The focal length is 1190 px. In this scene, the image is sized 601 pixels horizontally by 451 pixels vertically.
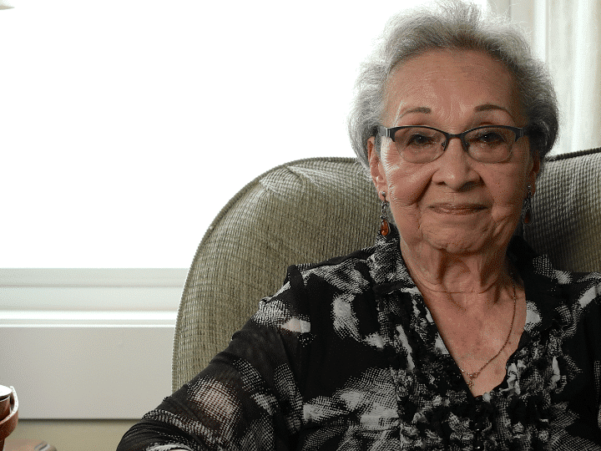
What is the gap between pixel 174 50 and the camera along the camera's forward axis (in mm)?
2344

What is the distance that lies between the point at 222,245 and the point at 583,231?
0.53m

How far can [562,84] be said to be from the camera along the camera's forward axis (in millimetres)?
2157

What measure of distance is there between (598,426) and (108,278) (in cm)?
112

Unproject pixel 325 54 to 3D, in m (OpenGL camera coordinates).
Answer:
(0.05, 0.34, -2.35)

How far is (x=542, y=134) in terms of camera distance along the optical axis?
165 centimetres

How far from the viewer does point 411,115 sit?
1593 millimetres

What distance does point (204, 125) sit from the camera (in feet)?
7.73

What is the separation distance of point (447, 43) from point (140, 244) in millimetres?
945

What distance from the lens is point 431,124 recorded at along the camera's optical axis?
1.59 m

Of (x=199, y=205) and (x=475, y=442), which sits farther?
(x=199, y=205)

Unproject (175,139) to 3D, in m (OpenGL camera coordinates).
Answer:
(-0.25, 0.17, -2.36)

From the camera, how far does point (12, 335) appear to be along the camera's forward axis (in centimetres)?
215

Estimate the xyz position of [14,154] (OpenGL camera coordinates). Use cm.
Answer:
(-56, 14, -235)

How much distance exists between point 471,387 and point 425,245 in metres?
0.20

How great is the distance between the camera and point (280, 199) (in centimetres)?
180

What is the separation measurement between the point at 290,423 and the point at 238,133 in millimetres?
911

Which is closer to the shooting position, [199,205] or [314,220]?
[314,220]

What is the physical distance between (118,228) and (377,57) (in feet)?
2.83

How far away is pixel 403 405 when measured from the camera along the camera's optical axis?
154 centimetres
